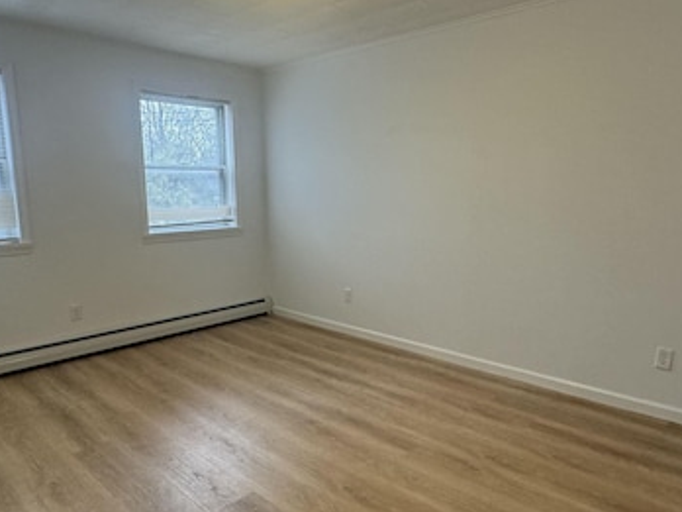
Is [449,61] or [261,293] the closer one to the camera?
[449,61]

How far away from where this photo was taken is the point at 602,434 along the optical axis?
262cm

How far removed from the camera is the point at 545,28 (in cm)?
300

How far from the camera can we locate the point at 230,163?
480 centimetres

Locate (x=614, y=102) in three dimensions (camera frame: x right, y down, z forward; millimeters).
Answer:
(1527, -847, 2785)

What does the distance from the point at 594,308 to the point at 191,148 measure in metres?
3.52

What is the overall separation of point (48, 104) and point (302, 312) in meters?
2.67

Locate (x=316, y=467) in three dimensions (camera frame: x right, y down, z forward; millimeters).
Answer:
(-114, 1005, 2349)

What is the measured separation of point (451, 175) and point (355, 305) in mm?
1450

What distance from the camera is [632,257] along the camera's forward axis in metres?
2.81

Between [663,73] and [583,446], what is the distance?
6.48ft

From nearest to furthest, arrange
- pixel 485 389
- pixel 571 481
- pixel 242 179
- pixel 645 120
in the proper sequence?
pixel 571 481 → pixel 645 120 → pixel 485 389 → pixel 242 179

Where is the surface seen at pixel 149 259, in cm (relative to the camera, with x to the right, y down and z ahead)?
(-162, 4, 430)

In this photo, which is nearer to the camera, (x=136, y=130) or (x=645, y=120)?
(x=645, y=120)

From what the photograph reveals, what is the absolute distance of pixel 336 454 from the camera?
8.09ft

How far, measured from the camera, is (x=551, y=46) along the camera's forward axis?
2992 millimetres

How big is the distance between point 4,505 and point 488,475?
6.89 ft

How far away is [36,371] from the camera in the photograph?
11.8 ft

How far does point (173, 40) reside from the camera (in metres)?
3.89

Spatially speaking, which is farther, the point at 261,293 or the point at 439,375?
the point at 261,293

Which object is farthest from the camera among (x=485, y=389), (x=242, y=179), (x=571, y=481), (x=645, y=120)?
(x=242, y=179)

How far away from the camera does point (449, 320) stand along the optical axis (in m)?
3.70

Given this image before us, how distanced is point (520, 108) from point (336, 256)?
6.56 feet
